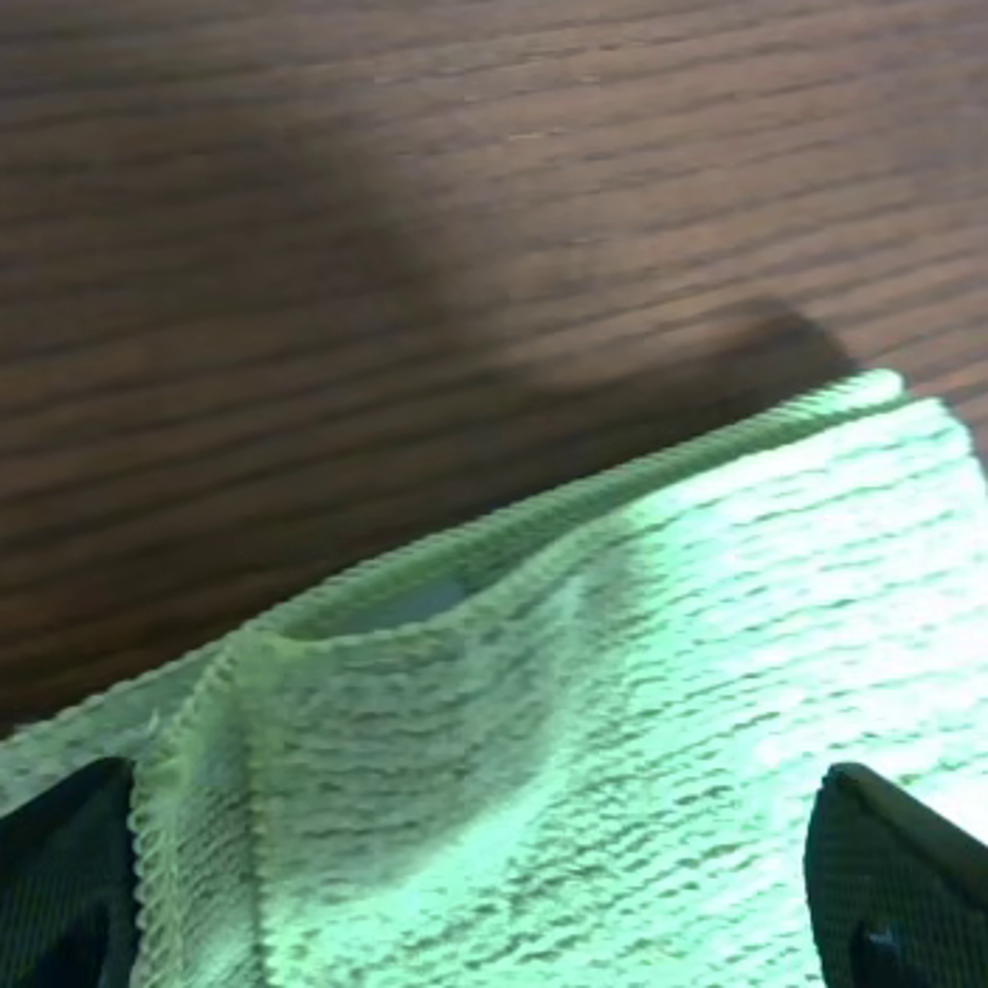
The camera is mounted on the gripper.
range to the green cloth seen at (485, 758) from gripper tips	16 millimetres
